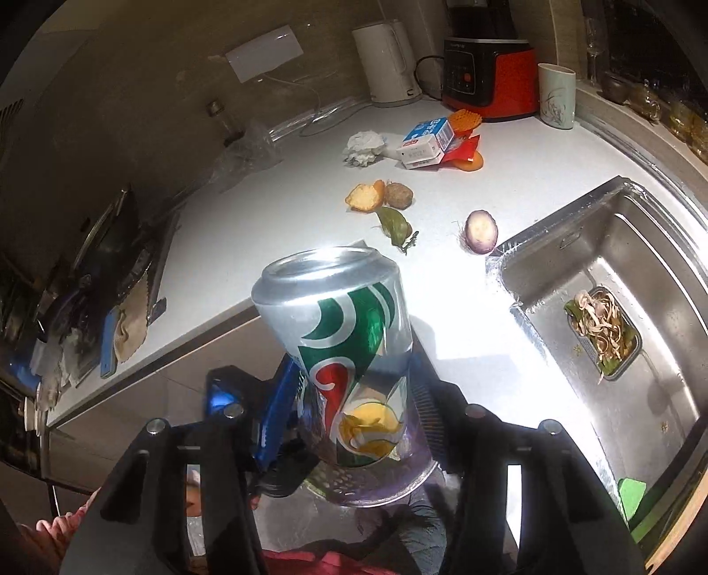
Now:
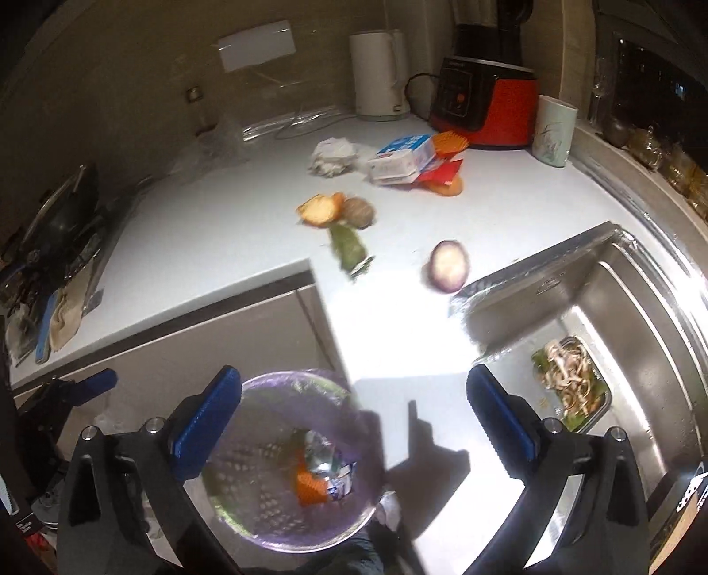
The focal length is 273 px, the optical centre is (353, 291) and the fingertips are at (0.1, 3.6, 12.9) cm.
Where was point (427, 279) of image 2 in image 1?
[465, 244]
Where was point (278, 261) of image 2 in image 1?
[336, 246]
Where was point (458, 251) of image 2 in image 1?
[487, 218]
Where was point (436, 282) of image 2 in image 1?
[472, 246]
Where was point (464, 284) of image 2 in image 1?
[495, 245]
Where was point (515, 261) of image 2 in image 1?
[536, 221]
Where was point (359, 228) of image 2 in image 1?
[401, 209]
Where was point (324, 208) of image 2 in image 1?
[368, 195]
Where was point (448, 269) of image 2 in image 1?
[481, 234]
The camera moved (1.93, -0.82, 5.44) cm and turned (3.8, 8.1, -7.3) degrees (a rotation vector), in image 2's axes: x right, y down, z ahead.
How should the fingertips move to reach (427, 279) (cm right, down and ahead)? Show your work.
Match in image 1: (465, 244)
Lens distortion: small
Without the rotation = (465, 244) rotated by (-3.8, -8.1, 7.3) degrees = (425, 276)
Disparity in y = 276 - 279 = -3 px, too small to triangulate
Estimated depth ~ 26.1 cm
Right of the camera ~ 7.3 cm
Down from the camera ~ -1.2 cm
Offset = (right, down, depth) - fingertips = (7.3, -1.2, 26.1) - (0.1, 3.6, 12.9) = (7.2, -4.8, 13.2) cm
Would closing now pinch that exact spot? no
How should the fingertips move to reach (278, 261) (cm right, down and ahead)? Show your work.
Match in image 1: (336, 246)
Lens distortion: too large to triangulate
Estimated depth ~ 30.4 cm
Right of the camera ~ -8.6 cm
Down from the camera ~ -3.4 cm
Offset = (right, down, depth) - fingertips = (-8.6, -3.4, 30.4) - (0.1, 3.6, 12.9) = (-8.7, -7.0, 17.5) cm
Would closing now pinch that exact spot? no
